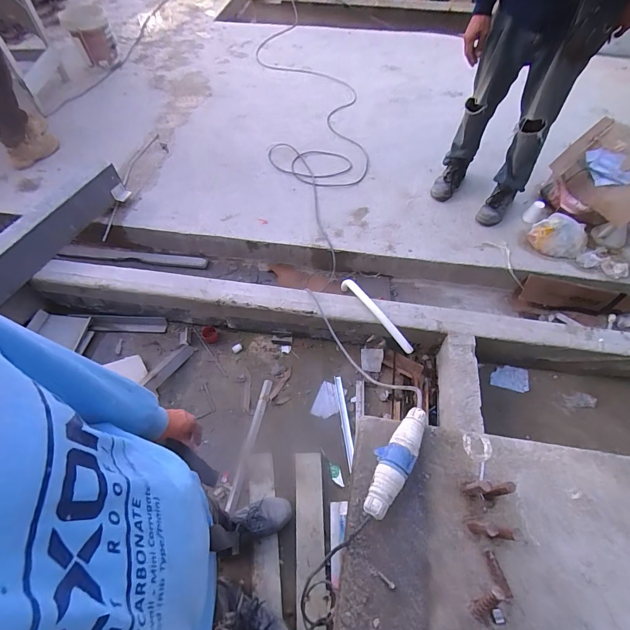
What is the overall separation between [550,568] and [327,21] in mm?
2866

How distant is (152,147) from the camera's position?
2030 mm

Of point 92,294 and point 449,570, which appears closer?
point 449,570

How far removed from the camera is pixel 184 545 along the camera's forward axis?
1.047 feet

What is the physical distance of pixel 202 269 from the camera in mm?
1837

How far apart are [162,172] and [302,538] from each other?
1875 mm

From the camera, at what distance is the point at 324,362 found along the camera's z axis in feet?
5.05

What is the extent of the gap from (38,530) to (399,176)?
206.4 centimetres

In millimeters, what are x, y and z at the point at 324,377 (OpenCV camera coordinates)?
(39, 263, 1497)

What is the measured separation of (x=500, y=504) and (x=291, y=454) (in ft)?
2.79

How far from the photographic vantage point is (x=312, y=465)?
129.5 cm

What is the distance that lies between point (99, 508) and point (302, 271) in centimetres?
162.7

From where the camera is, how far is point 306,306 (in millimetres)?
1466

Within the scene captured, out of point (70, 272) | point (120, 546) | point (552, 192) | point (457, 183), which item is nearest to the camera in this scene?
point (120, 546)

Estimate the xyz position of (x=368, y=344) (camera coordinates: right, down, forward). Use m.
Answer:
(0.230, 0.127, 1.528)

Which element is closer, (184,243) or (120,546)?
(120,546)

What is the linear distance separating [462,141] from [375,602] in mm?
1790

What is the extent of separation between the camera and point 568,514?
0.58 meters

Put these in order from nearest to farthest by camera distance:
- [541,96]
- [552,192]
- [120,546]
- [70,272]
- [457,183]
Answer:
[120,546] → [541,96] → [70,272] → [552,192] → [457,183]

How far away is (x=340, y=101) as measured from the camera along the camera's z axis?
2.26 meters

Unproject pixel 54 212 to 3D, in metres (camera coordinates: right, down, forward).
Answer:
(-1.092, -0.430, 1.494)

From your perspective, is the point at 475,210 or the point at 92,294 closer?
the point at 92,294

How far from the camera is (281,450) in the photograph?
4.388ft
